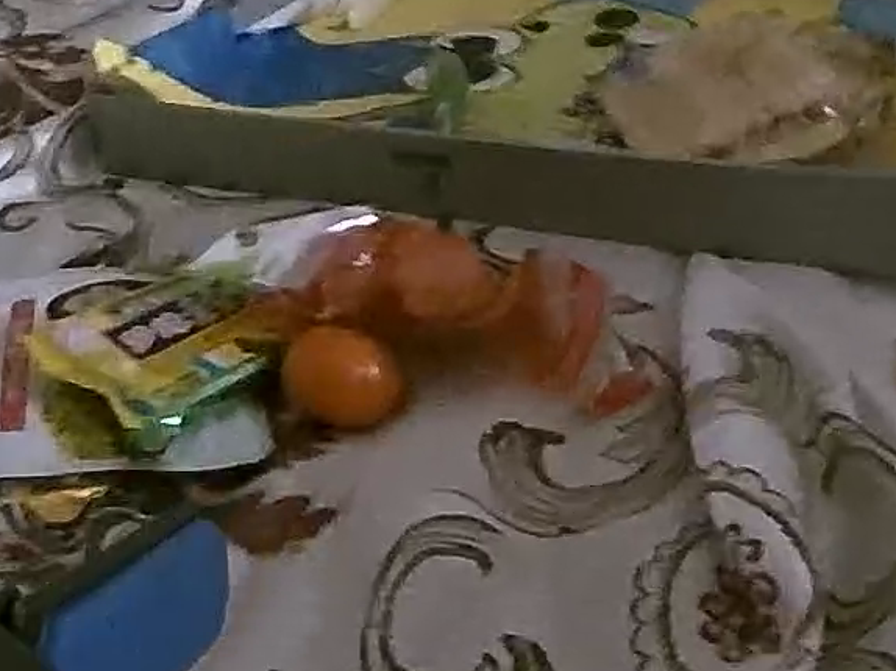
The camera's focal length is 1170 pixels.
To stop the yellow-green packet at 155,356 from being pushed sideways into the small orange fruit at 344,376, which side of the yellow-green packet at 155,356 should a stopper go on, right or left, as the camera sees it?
right
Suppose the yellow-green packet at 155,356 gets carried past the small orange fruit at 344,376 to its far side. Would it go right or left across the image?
right
